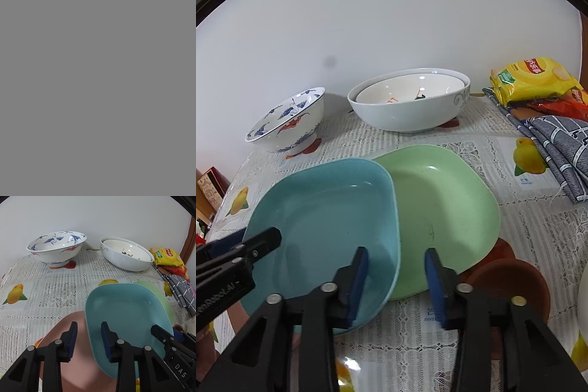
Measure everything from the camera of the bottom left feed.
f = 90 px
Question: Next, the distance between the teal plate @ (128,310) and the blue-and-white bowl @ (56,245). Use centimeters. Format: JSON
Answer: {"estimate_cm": 31.9}

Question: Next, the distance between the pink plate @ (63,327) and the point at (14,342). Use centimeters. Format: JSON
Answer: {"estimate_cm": 11.5}

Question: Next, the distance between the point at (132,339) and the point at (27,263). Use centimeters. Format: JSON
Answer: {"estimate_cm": 38.7}

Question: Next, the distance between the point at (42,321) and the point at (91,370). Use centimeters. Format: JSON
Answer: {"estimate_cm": 12.3}

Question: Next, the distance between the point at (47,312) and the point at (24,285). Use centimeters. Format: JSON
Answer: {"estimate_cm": 11.9}

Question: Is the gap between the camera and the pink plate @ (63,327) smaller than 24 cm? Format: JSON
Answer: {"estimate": true}

